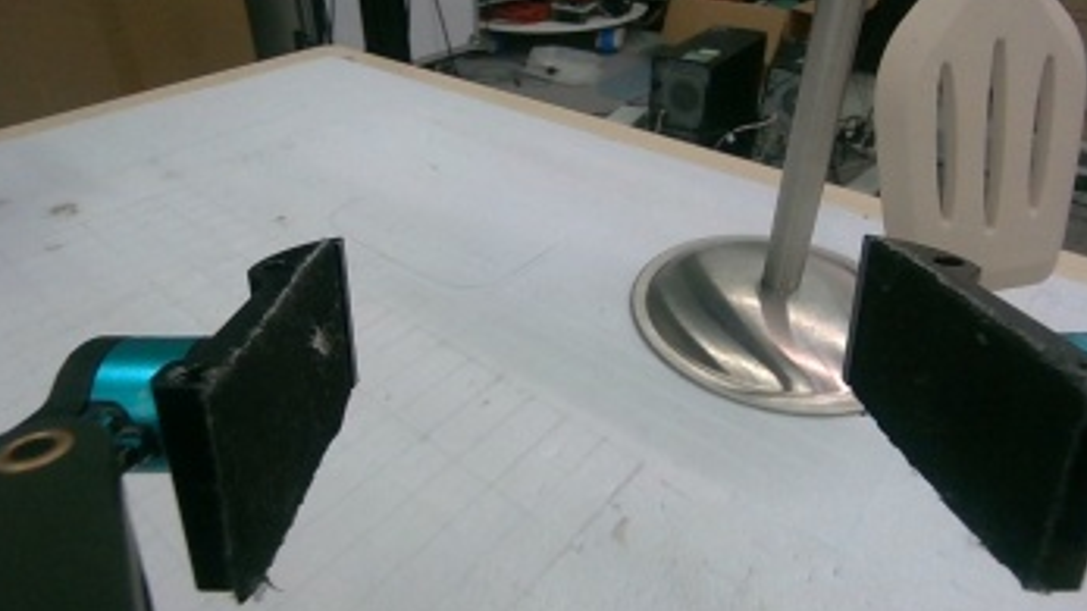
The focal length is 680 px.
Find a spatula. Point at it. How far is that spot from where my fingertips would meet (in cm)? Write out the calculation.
Where the fingertips would meet: pixel (583, 292), depth ≈ 11.2 cm
Spatula: pixel (994, 126), depth ≈ 17.1 cm
Ahead = object depth - fingertip depth = 17.1 - 11.2 = 5.9 cm
Right of the fingertips ≈ 10.9 cm
Down from the fingertips ≈ -3.8 cm
Distance = sqrt(ahead^2 + right^2 + down^2) = sqrt(5.9^2 + 10.9^2 + (-3.8)^2) = 13.0 cm
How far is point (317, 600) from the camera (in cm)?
22.6
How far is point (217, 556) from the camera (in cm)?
6.6
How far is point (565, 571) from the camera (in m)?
0.23
